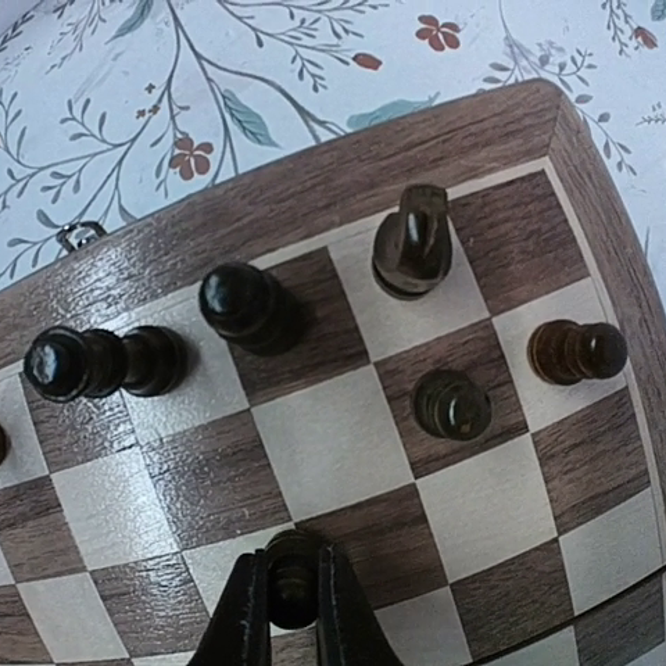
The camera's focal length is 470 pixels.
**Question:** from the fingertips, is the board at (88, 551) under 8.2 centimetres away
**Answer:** yep

